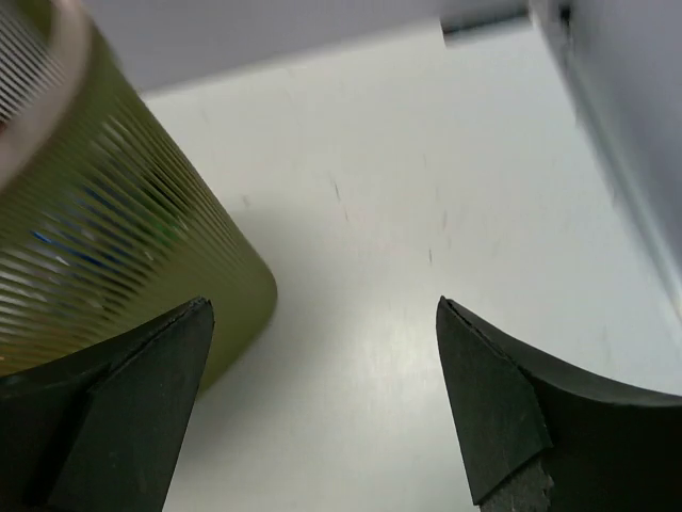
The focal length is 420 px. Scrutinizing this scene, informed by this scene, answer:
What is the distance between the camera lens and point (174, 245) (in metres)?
0.259

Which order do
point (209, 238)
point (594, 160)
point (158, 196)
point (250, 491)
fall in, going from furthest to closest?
point (594, 160) → point (250, 491) → point (209, 238) → point (158, 196)

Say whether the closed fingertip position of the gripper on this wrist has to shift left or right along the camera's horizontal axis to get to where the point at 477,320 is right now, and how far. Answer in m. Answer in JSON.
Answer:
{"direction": "right", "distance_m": 0.046}

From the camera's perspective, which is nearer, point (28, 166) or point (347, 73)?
point (28, 166)

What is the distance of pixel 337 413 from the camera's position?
0.388 m

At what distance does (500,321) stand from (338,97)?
0.343m

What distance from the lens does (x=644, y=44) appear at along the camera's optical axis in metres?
0.421

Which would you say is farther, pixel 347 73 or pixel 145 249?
pixel 347 73

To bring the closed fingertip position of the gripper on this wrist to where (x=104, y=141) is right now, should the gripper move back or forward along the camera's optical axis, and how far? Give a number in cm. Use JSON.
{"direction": "forward", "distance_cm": 4.1}

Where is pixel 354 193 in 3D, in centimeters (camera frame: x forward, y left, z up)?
(47.8, -1.5, 7.9)

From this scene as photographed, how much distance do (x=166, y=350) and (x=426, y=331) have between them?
321mm

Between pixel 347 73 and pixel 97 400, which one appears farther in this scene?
pixel 347 73

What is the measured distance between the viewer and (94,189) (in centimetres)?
19.4

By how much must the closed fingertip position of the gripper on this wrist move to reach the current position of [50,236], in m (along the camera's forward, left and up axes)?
(0.037, 0.125, 0.028)

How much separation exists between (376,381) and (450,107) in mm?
331

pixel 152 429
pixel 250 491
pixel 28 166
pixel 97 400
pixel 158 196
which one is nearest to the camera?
pixel 97 400

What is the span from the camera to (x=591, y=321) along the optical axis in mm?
374

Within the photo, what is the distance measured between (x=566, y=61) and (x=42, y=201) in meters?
0.581

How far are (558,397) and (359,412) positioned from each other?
0.338 m

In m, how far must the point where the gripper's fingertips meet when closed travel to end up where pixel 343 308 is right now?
0.280

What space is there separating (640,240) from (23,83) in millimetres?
558

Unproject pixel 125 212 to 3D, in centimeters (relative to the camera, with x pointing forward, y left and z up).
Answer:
(21.7, 11.3, 2.6)

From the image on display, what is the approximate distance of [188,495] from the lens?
0.386m

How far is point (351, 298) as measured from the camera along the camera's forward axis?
43.0 cm

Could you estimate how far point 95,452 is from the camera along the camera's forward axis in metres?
0.078

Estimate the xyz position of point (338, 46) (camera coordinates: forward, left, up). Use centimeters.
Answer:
(56.7, 0.4, 29.5)

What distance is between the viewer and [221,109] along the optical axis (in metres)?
0.572
